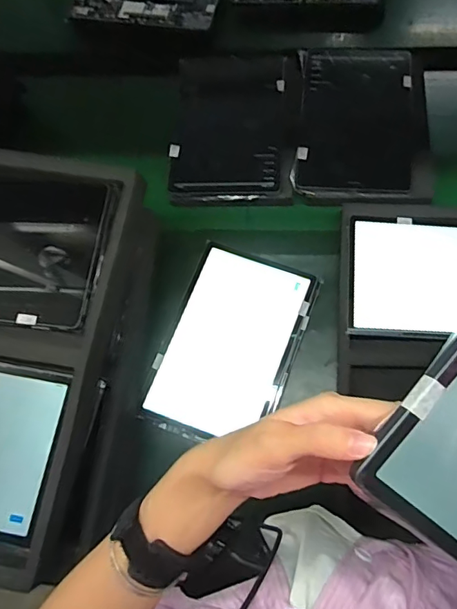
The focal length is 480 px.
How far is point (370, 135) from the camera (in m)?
0.73
